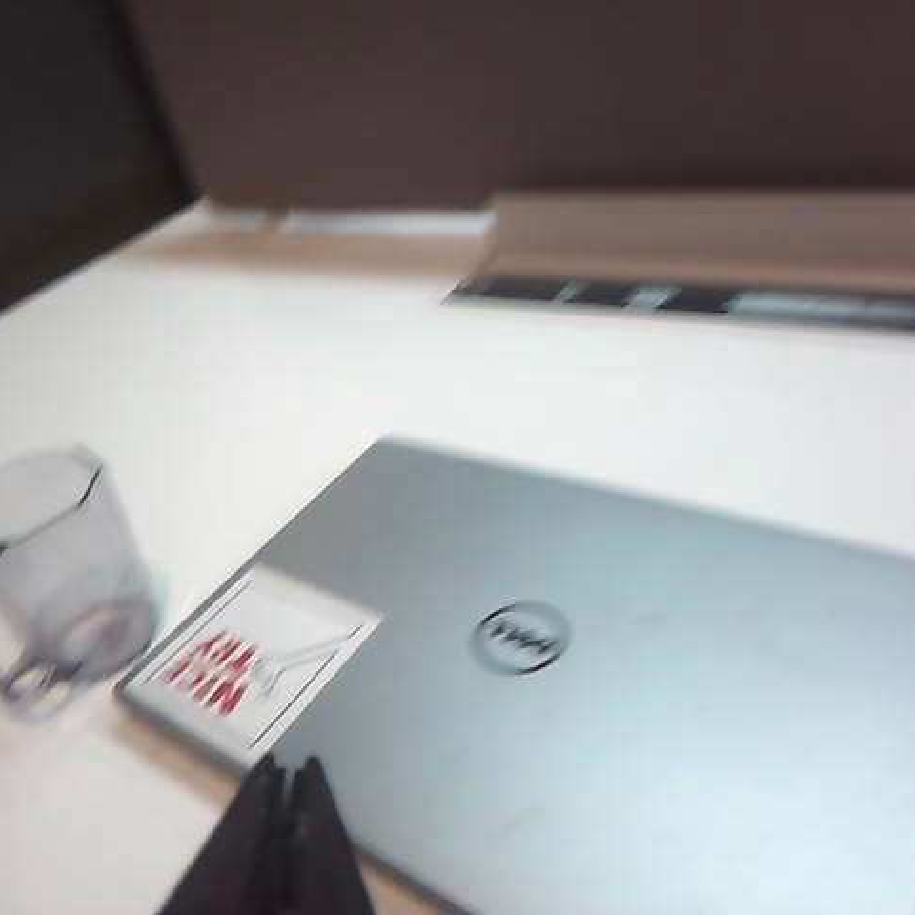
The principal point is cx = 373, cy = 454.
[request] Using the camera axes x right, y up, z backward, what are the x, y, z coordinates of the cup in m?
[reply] (-0.154, -0.036, -0.393)
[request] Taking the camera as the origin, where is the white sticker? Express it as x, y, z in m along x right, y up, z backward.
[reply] (-0.051, -0.092, -0.417)
